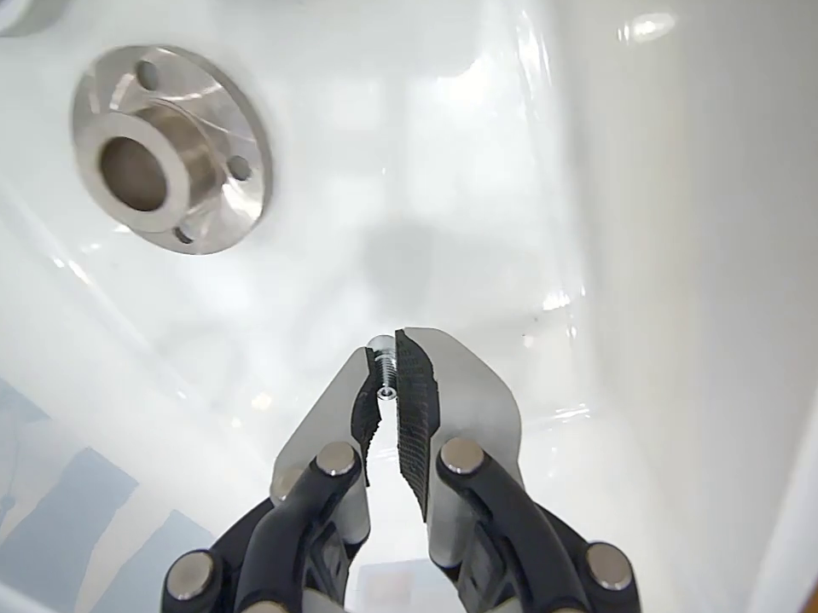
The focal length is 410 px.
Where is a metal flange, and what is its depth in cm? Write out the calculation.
Pixel: (183, 167)
Opposite edges: (122, 225), (219, 69)
Size in pixels = sqrt((219 - 122)**2 + (225 - 69)**2) = 184 px
Real size ~ 4.9 cm
Distance from the camera = focal length * real size / size in pixels = 410 * 4.9 / 184 = 10.9 cm
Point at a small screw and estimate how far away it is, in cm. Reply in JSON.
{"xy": [385, 376], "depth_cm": 12.7}
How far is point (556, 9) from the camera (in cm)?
9.3
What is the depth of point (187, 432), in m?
0.200
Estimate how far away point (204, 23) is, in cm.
9.9
